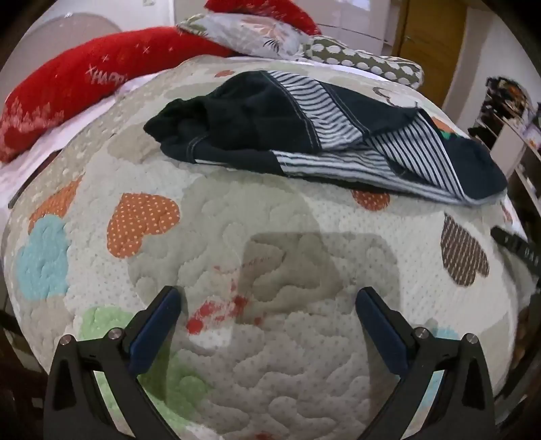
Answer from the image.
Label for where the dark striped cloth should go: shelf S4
What's the depth of pixel (102, 290) in this frame?
Answer: 0.09 meters.
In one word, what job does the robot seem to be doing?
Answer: Folding
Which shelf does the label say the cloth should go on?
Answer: Shelf S4
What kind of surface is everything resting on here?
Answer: A bed with a quilted cover
Ranking pixel (314, 195) and pixel (348, 381) by distance from the camera, which comes out farther?
Answer: Pixel (314, 195).
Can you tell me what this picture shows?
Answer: A dark piece of fabric with black-and-white striped parts lies on a patterned quilted bedspread, with pillows behind it and two black gripper fingers in front.
